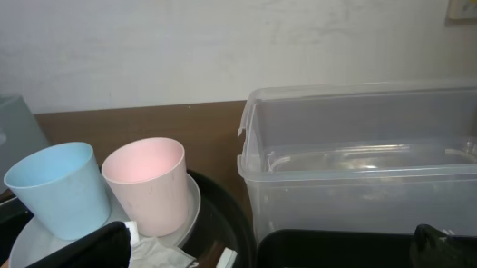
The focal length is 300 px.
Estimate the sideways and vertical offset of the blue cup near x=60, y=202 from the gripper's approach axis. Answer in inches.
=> 7.7 inches left, 4.1 inches down
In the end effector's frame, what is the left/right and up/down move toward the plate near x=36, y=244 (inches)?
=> 9.5 inches left, 6.4 inches down
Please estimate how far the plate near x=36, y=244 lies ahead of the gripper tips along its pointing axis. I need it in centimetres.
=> approx. 15.3 centimetres
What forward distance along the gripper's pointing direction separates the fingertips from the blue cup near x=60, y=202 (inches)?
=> approx. 5.8 inches
